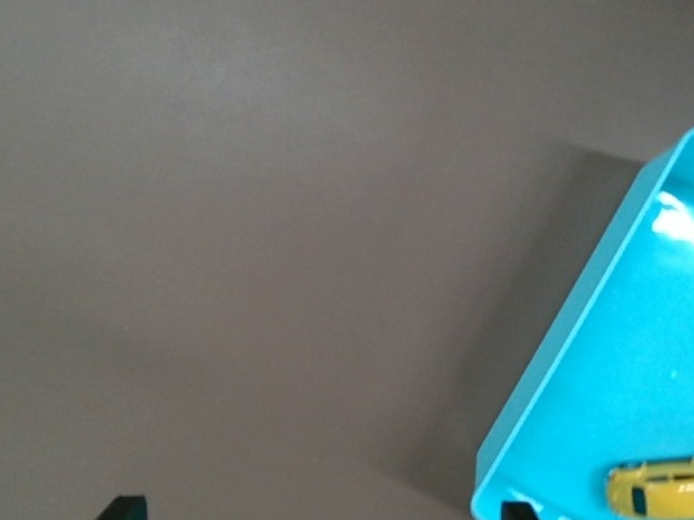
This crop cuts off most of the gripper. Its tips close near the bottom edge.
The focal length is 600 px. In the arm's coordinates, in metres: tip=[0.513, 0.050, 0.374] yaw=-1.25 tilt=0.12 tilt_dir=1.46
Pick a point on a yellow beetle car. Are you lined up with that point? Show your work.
Yellow beetle car: pixel (687, 488)
Going straight down, the gripper lands at: (399, 335)
Error right in the image ≈ 0.234 m
Error up in the image ≈ -0.121 m
Image right, in the arm's axes = (cos(yaw), sin(yaw)) = (cos(-1.25), sin(-1.25)) = (0.315, -0.949)
Image up, in the arm's axes = (-sin(yaw), cos(yaw)) = (0.949, 0.315)
Move = error right × image right + error up × image up = 0.234 × (0.315, -0.949) + (-0.121) × (0.949, 0.315) = (-0.041, -0.260) m
New position = tip + move = (0.513, 0.050) + (-0.041, -0.260) = (0.472, -0.210) m
Length of the move = √((-0.041)² + (-0.260)²) = 0.263 m
Lined up (within 0.02 m)? 0.263 ≥ 0.02, so no
